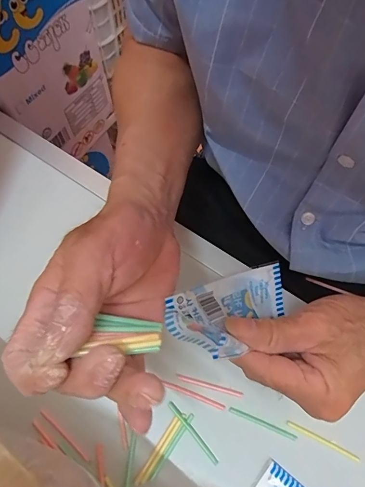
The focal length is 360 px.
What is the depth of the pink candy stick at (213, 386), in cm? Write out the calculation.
Opposite edges: (176, 375), (243, 395)
Physical size ≈ 6.2 cm
Apparent size = √((243 - 176)² + (395 - 375)²) = 70 px
Distance = focal length · physical size / apparent size = 360 · 6.2 / 70 = 31.9 cm
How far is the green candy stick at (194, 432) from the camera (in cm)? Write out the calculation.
Opposite edges: (169, 402), (217, 463)
Physical size ≈ 6.6 cm
Apparent size = √((217 - 169)² + (463 - 402)²) = 78 px
Distance = focal length · physical size / apparent size = 360 · 6.6 / 78 = 30.5 cm
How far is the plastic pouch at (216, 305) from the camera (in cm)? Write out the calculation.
Opposite edges: (165, 326), (282, 287)
Physical size ≈ 8.8 cm
Apparent size = √((282 - 165)² + (326 - 287)²) = 123 px
Distance = focal length · physical size / apparent size = 360 · 8.8 / 123 = 25.8 cm
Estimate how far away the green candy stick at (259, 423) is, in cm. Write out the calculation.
Opposite edges: (228, 408), (296, 438)
Physical size ≈ 6.3 cm
Apparent size = √((296 - 228)² + (438 - 408)²) = 74 px
Distance = focal length · physical size / apparent size = 360 · 6.3 / 74 = 30.6 cm
